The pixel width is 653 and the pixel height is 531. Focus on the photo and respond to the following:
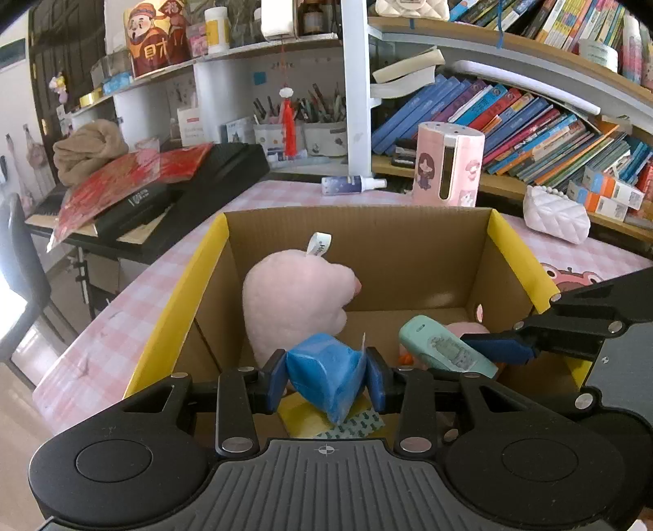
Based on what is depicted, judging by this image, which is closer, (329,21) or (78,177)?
(329,21)

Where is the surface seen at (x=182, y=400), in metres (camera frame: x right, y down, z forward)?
(-0.042, 0.034, 0.076)

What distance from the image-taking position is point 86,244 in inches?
19.33

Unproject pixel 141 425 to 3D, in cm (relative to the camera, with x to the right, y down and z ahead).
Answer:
(-4.7, 3.6, 6.0)

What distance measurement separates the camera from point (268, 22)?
360mm

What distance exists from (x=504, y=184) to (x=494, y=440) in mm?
581

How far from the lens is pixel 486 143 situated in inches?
19.41

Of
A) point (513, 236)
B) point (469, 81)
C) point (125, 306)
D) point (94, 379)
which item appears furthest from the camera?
point (469, 81)

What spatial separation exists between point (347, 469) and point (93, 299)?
1348mm

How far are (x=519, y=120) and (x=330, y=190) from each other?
40.1 centimetres

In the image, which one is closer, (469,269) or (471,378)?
(471,378)

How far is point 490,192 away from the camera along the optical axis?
1.618ft

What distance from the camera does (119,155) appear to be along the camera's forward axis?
2.429 feet

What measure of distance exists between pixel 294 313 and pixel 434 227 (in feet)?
0.452

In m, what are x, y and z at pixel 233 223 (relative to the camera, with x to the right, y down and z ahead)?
(-0.080, -0.049, 0.244)

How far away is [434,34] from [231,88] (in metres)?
0.554

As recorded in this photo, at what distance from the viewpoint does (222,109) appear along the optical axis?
2.258ft

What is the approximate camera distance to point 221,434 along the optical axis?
0.206 ft

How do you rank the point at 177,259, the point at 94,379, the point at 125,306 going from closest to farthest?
the point at 94,379
the point at 125,306
the point at 177,259

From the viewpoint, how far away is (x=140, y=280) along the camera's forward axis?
0.369 m

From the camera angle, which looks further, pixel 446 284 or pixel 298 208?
pixel 446 284

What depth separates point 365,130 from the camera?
19.46 inches

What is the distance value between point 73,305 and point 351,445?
2.092m
